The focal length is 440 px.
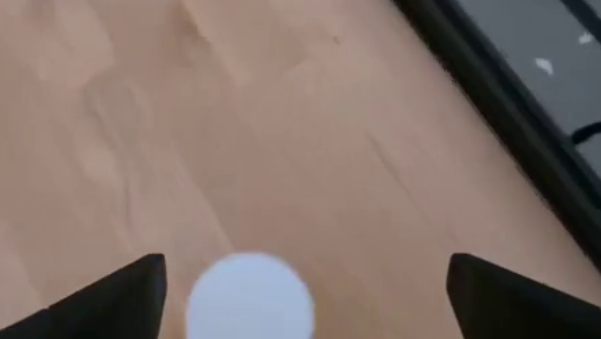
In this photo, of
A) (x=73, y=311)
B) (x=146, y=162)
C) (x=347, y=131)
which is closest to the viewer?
(x=73, y=311)

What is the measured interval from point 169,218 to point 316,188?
7.8 centimetres

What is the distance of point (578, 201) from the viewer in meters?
0.235

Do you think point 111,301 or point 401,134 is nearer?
point 111,301

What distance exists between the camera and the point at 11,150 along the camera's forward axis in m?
0.216

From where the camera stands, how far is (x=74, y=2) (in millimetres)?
249

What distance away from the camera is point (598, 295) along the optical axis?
0.233 metres

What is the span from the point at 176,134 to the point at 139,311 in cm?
15.7

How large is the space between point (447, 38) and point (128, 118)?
183 millimetres

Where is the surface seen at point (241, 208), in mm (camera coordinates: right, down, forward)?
(-31, 20, 223)

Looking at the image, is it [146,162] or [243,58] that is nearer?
[146,162]

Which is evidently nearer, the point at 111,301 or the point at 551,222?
the point at 111,301

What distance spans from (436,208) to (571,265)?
7.6cm

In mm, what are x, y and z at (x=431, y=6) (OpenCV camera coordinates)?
(74, -93, 261)

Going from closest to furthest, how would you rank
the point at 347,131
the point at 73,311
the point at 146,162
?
the point at 73,311, the point at 146,162, the point at 347,131

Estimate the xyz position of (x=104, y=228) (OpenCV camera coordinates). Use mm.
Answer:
(-98, 30, 210)

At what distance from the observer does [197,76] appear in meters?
0.244

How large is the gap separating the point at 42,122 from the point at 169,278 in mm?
109

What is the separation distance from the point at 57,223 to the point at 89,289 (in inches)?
6.00

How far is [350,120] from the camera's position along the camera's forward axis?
0.247 meters

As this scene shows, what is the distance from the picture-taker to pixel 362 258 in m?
0.223

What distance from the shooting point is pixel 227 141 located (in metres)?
0.234

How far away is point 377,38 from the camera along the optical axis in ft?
0.877
